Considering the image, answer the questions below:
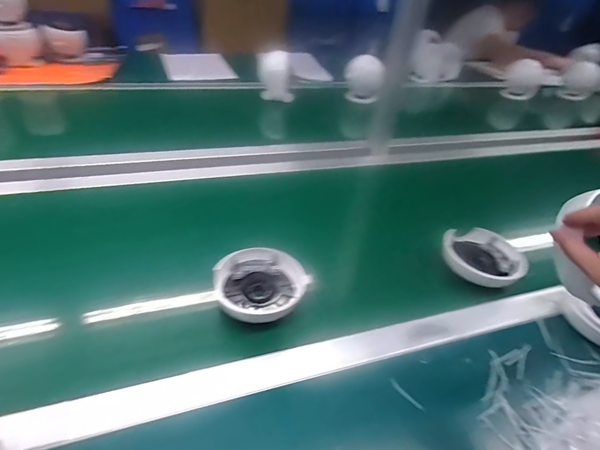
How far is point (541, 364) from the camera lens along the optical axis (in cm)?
44.0

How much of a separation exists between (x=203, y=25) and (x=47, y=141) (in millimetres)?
1692

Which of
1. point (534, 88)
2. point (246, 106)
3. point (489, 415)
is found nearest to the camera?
point (489, 415)

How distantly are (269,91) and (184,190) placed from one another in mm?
397

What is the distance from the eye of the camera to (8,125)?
1063mm

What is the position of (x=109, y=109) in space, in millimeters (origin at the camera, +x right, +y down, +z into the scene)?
(-635, -386, 1157)

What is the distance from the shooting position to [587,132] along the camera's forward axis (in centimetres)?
110.1

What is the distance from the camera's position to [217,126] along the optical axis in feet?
3.897

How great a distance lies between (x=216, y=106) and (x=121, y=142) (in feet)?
1.206

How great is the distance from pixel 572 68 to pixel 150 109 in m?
2.047

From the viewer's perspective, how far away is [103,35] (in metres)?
2.327

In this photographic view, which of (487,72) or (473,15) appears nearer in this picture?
(487,72)

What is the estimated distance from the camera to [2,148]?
42.32 inches

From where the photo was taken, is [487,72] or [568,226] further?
[487,72]

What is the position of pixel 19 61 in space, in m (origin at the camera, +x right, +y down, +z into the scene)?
(-0.849, -0.495, 1.050)

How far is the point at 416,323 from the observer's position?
0.498 metres

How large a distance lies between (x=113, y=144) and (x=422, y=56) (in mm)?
1229

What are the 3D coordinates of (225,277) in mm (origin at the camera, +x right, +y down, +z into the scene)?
(-102, 71, 474)

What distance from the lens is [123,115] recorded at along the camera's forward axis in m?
1.177

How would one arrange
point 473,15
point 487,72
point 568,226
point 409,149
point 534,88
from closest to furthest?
point 568,226 → point 409,149 → point 534,88 → point 487,72 → point 473,15

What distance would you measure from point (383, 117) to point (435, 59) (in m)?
0.761

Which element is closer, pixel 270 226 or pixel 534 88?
pixel 270 226

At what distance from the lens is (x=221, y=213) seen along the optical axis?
43.95 inches
